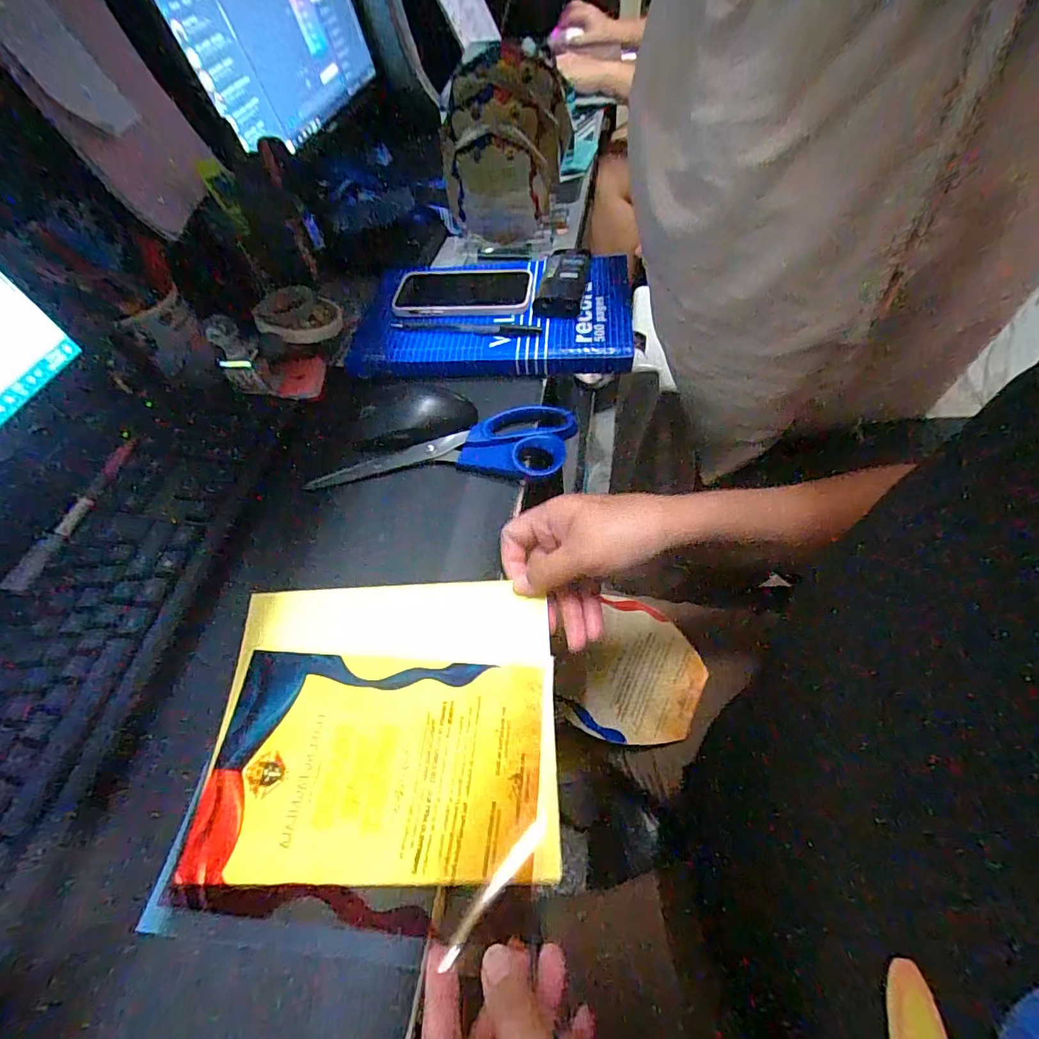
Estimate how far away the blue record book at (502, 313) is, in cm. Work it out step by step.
Edges: (358, 322), (633, 322)
Physical size across the view ≈ 28.5 cm
Apparent size = 633 − 358 = 275 px
Focal length ≈ 500 px
Depth = focal length × physical size ÷ apparent size = 500 × 28.5 ÷ 275 = 51.8 cm
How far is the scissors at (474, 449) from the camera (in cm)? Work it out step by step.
Edges: (308, 482), (559, 472)
Physical size across the view ≈ 21.7 cm
Apparent size = √((559 − 308)² + (482 − 472)²) = 251 px
Depth = focal length × physical size ÷ apparent size = 500 × 21.7 ÷ 251 = 43.2 cm
